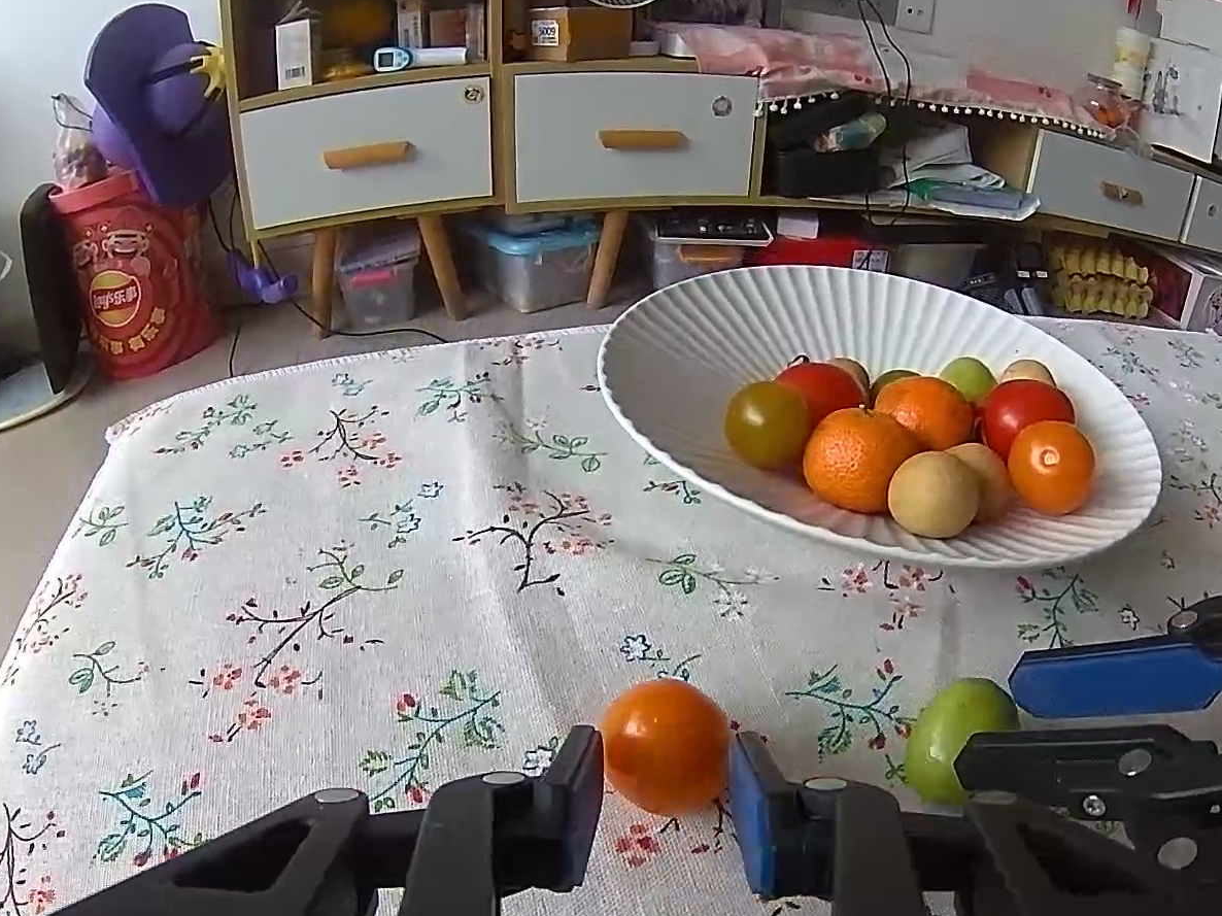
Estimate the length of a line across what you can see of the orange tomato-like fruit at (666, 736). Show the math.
Actual size ~ 2.8 cm
Opposite edges: (658, 680), (678, 814)
Apparent size = sqrt((678 - 658)**2 + (814 - 680)**2) = 135 px
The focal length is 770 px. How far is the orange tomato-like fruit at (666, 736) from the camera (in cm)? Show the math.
Distance = focal length * actual size / apparent size = 770 * 2.8 / 135 = 16.0 cm
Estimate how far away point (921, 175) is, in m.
1.11
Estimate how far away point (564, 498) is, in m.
0.27
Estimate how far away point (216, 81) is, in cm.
78.3
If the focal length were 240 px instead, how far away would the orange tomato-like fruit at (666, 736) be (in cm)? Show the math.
Distance = focal length * actual size / apparent size = 240 * 2.8 / 135 = 5.0 cm
